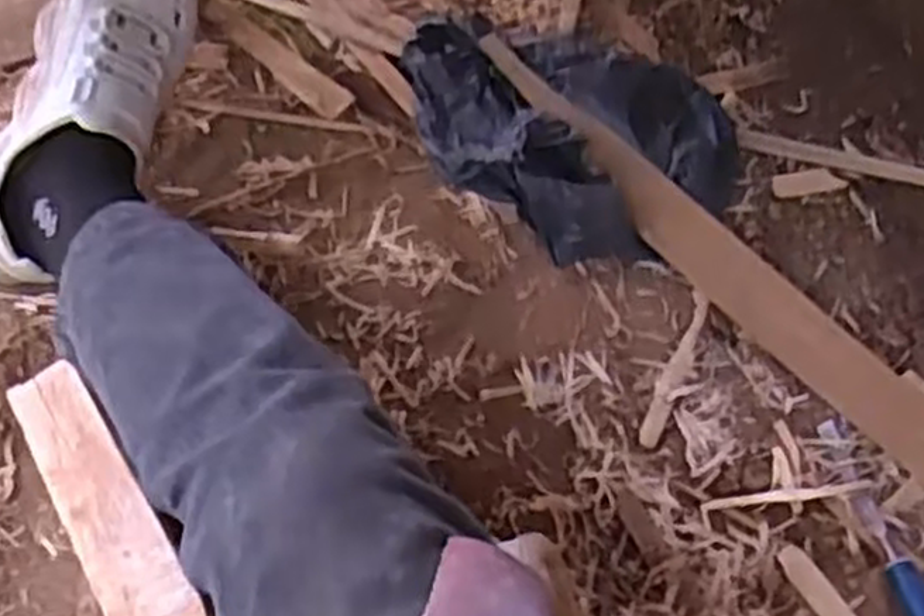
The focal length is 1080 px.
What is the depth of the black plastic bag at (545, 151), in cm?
92.6
